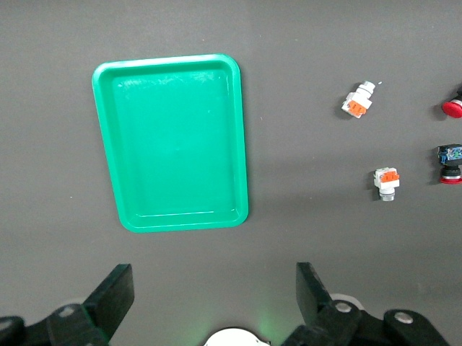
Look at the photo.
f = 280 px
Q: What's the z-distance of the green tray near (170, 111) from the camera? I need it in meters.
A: ~0.533 meters
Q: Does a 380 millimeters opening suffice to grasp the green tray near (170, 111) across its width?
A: yes
